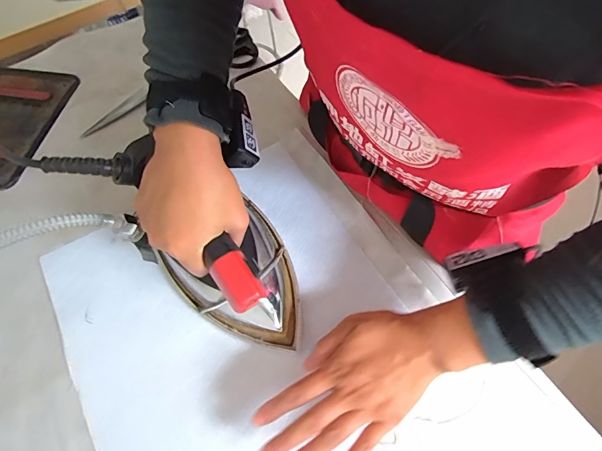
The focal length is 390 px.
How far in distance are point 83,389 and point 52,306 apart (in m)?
0.106

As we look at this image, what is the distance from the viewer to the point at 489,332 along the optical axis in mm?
292

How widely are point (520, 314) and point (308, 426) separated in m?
0.185

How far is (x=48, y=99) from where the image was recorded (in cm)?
60.9

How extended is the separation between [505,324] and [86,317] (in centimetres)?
41.2

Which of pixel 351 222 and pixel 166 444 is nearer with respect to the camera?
pixel 166 444

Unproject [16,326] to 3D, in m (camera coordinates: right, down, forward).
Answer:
(-0.307, 0.109, 0.447)

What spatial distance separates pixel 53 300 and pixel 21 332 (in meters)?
0.045

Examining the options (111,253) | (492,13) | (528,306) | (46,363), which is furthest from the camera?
(111,253)

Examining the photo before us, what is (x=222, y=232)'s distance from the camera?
33.2 centimetres

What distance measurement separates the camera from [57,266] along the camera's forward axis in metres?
0.467

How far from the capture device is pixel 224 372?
397mm

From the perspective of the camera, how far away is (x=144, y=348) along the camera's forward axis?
1.379ft

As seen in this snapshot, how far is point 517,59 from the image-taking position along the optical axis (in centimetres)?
15.7

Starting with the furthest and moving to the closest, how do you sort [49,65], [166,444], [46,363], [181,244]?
[49,65] > [46,363] > [166,444] > [181,244]

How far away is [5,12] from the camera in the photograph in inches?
46.45

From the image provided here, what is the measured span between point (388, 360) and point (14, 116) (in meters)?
0.622

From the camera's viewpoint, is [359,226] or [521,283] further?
[359,226]

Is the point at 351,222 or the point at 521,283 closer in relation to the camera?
the point at 521,283

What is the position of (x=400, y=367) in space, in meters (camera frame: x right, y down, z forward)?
(0.084, 0.118, 0.324)

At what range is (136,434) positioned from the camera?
377mm

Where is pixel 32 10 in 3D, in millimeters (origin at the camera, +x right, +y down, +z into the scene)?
(-801, -644, 1222)

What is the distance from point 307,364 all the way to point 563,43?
302 millimetres
